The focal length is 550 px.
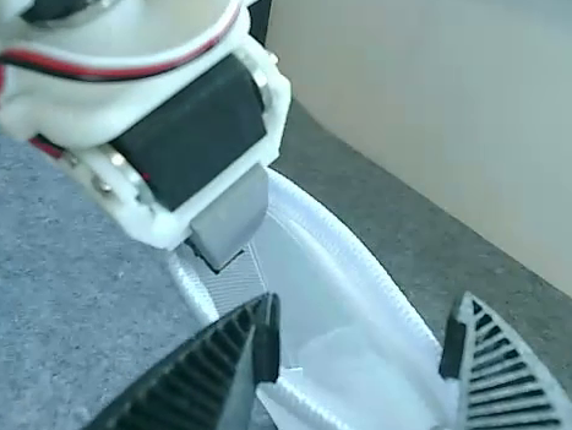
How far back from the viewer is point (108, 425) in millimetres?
85

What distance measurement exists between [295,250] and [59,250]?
0.31 metres

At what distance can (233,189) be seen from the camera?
0.454 ft

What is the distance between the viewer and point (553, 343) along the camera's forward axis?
1.414ft

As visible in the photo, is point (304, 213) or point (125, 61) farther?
point (304, 213)

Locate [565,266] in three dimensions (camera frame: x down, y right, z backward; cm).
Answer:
(4.7, 25.2, -48.7)

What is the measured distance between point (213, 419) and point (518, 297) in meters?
0.44

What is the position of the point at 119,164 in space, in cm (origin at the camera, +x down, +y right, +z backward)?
(-1.0, -3.3, -11.3)

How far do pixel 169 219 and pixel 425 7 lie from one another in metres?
0.49

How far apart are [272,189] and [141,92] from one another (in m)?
0.06

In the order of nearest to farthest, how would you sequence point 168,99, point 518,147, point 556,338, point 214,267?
point 168,99 < point 214,267 < point 556,338 < point 518,147

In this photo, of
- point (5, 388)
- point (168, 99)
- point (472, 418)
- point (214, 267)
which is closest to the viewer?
point (472, 418)

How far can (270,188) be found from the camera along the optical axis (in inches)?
6.08

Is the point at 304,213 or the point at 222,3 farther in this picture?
the point at 304,213

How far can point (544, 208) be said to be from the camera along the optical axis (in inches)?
19.30

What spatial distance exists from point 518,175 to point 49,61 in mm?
479

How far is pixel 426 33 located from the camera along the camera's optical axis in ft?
1.80

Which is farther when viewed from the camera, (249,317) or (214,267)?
(214,267)

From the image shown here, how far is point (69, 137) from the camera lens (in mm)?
108

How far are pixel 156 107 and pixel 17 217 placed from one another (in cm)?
38.0

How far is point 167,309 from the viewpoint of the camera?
390 millimetres

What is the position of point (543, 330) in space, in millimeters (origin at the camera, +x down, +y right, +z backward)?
(94, 210, -442)

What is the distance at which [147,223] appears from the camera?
0.12m
